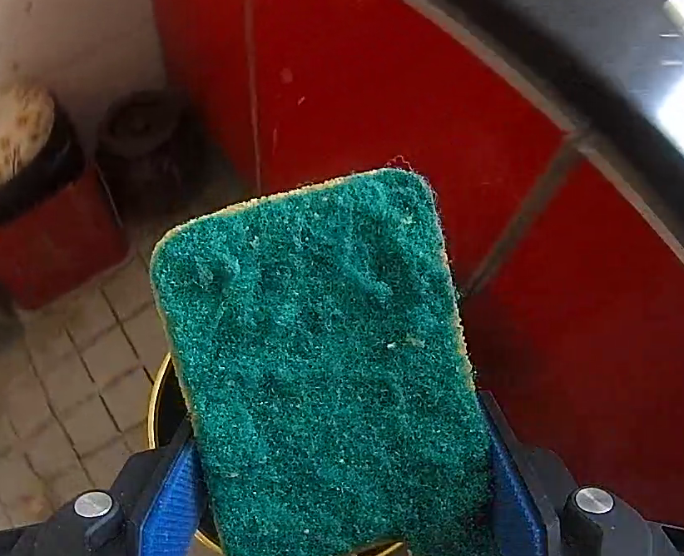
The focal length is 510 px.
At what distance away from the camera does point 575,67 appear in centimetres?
20.5

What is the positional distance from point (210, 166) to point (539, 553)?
42.23 inches

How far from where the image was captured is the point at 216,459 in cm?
9.4

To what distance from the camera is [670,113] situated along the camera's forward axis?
0.191 meters

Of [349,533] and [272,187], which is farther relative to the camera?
[272,187]

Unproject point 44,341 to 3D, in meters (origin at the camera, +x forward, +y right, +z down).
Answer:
(0.877, -0.583, 0.125)

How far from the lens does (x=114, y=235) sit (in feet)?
2.965

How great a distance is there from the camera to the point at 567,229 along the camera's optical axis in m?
0.321

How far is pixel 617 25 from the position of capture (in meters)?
0.218

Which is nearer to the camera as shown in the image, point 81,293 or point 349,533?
point 349,533

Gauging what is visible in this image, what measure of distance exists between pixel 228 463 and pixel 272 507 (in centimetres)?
1.2

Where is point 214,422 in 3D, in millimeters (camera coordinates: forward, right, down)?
(96, -25, 28)

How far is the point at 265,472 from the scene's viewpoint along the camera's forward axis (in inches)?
3.71

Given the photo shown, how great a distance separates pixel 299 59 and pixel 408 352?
469mm

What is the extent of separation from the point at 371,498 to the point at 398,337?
0.109 ft

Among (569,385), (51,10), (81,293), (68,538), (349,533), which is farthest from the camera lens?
(81,293)

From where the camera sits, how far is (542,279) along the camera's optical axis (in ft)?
1.224

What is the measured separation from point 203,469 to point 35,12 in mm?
911

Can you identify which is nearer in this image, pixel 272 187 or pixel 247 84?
pixel 247 84

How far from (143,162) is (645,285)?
821mm

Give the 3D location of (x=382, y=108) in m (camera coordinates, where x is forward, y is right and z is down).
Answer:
(0.429, 0.035, -0.148)

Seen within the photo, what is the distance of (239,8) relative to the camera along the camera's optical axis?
1.777 ft

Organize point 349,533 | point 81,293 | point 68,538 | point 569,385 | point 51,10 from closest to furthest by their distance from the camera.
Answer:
point 68,538 < point 349,533 < point 569,385 < point 51,10 < point 81,293
